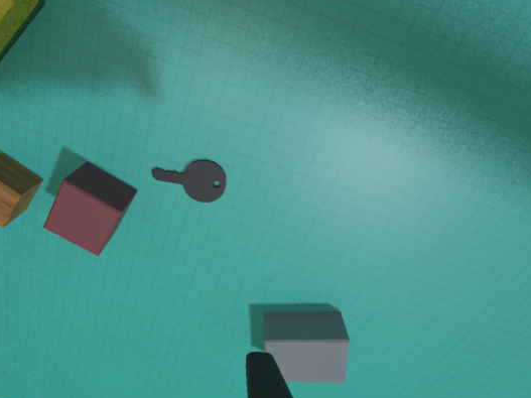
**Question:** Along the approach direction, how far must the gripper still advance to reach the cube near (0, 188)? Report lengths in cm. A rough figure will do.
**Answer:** Estimated 12 cm.

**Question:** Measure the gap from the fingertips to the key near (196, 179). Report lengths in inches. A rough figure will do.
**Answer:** It's 6 in.

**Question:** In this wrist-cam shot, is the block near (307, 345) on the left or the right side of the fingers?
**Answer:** I'd say right.

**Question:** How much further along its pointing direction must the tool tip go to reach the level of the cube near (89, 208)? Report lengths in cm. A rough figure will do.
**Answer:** 11 cm in the pointing direction.

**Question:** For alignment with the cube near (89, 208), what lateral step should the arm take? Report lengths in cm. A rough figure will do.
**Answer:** It's 4 cm left.

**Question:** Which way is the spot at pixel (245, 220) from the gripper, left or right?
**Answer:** Right.

